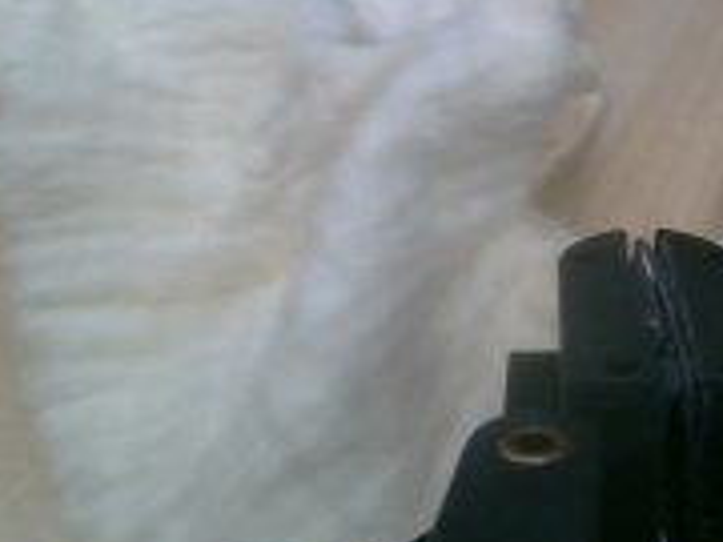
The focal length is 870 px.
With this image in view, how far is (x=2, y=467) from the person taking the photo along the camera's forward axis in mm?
151

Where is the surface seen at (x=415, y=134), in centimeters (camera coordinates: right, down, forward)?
(1.0, -2.5, 16.2)

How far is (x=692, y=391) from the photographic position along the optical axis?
0.077 m

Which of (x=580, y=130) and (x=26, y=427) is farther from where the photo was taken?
(x=580, y=130)

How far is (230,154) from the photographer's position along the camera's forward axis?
179mm

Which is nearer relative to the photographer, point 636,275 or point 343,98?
point 636,275

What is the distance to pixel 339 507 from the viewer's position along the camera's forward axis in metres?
0.130

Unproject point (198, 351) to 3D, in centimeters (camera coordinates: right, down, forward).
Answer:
(-2.7, 1.4, 16.0)

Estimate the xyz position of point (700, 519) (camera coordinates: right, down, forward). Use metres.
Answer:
(0.030, 0.023, 0.075)

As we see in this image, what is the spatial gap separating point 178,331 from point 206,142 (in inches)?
1.56

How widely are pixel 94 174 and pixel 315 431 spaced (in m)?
0.072

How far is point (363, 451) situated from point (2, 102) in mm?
100

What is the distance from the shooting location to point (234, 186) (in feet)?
0.579

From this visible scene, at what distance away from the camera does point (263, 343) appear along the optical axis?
156 mm

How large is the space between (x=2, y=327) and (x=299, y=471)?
61 mm

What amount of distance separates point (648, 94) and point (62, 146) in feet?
0.423

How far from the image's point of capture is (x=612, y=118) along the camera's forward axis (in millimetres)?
199

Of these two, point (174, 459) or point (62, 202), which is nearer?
point (174, 459)

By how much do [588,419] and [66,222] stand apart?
125mm

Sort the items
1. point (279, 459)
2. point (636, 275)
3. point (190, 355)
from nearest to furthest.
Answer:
point (636, 275)
point (279, 459)
point (190, 355)

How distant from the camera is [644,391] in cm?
7.6

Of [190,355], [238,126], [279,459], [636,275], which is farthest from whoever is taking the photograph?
[238,126]

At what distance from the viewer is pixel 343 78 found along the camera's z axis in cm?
17.9
